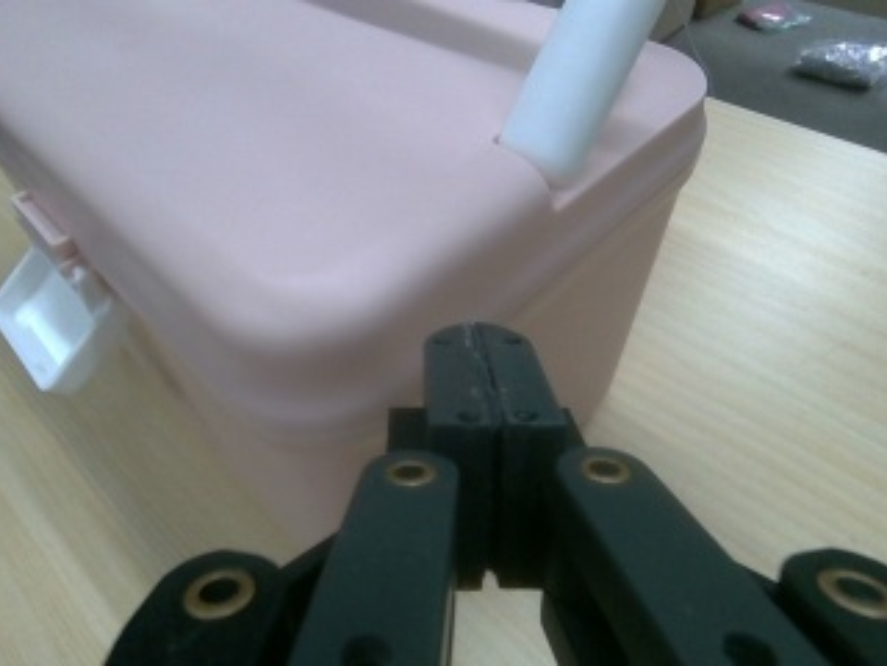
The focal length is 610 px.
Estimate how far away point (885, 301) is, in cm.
30.3
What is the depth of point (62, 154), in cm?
14.6
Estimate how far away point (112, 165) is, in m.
0.139
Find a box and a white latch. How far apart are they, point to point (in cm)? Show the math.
Box: at (278, 195), depth ≈ 12.1 cm
White latch: at (56, 312), depth ≈ 16.9 cm
Gap across the image ≈ 7.7 cm
Depth gap = 16.9 − 12.1 = 4.8 cm
Total distance = √(gap across the image² + depth gap²) = √(7.7² + 4.8²) = 9.1 cm
